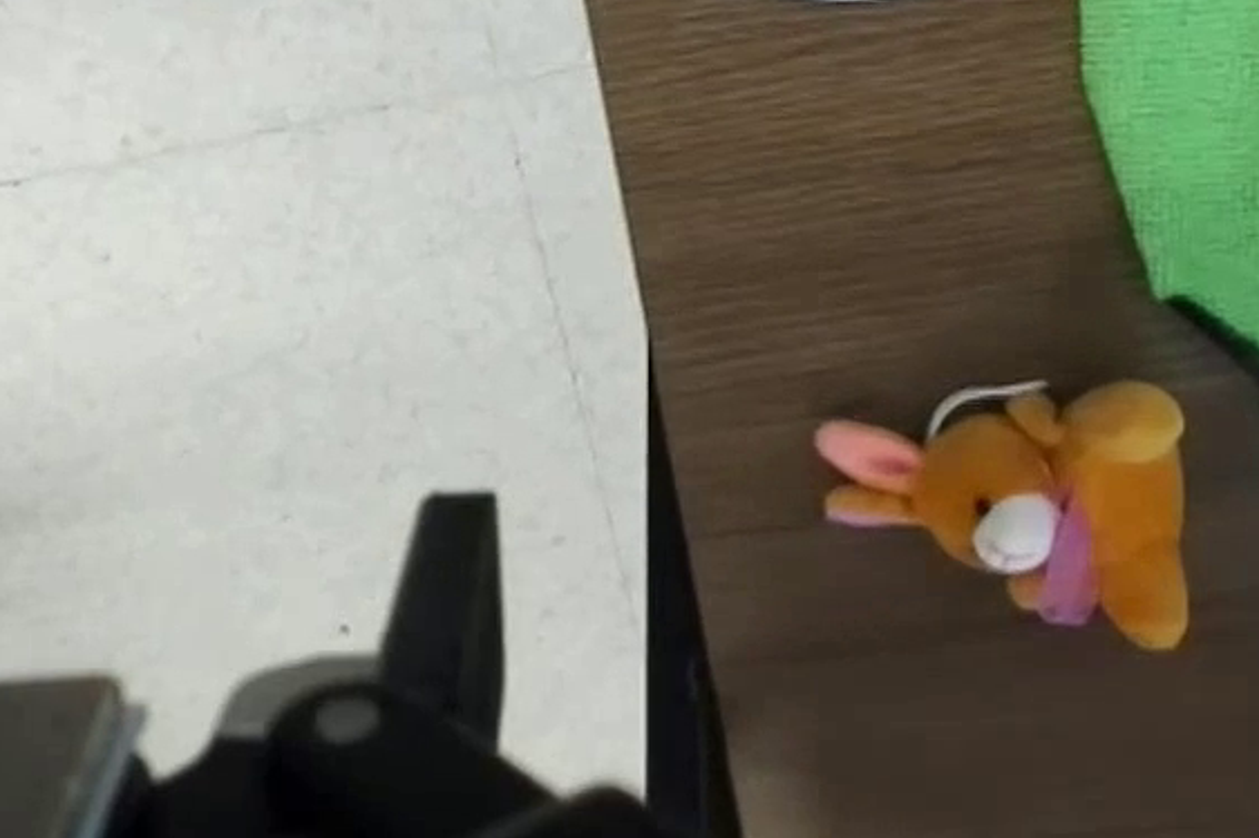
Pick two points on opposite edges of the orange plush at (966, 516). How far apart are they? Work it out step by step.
True size ≈ 8.5 cm
Endpoints: (828, 516), (1181, 516)
Size in the image = 1181 - 828 = 353 px
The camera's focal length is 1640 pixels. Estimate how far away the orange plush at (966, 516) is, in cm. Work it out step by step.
Distance = focal length * true size / size in the image = 1640 * 8.5 / 353 = 39.5 cm
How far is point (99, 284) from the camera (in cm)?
122.2
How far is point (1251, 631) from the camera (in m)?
0.406
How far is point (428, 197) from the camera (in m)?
1.164
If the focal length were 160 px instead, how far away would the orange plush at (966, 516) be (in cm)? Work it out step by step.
Distance = focal length * true size / size in the image = 160 * 8.5 / 353 = 3.9 cm
